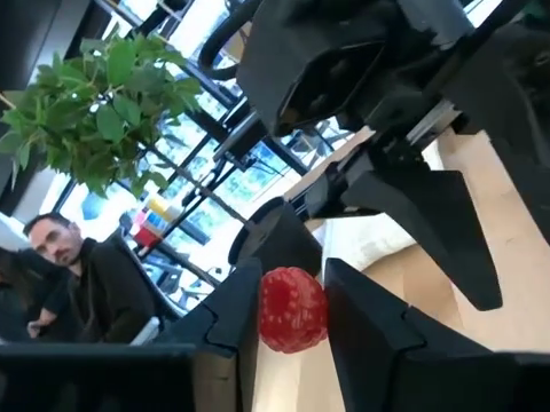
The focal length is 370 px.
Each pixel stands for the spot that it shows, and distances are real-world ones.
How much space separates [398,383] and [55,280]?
2354 millimetres

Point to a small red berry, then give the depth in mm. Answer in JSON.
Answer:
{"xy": [291, 311], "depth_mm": 98}

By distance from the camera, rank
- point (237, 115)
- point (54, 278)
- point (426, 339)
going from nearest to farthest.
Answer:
point (426, 339) < point (237, 115) < point (54, 278)

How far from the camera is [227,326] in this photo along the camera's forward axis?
6.5cm

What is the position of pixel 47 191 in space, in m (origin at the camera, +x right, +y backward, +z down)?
(-2.231, -3.522, -0.141)

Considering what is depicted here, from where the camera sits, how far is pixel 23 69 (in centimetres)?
298.3

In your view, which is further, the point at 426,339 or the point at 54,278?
the point at 54,278

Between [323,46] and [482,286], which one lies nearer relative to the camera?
[323,46]

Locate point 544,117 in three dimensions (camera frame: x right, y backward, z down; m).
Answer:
(0.097, -0.136, -0.032)

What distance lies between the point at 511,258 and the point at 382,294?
0.285 metres

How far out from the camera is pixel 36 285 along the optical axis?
2006 millimetres

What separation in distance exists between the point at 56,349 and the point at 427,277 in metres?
0.372

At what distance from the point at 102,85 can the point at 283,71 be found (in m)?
0.327

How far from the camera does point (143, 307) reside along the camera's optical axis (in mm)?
1433

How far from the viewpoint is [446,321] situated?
316mm

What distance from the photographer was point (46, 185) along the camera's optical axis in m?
3.493

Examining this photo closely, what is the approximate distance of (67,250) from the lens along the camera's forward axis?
58.32 inches

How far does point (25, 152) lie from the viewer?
15.34 inches
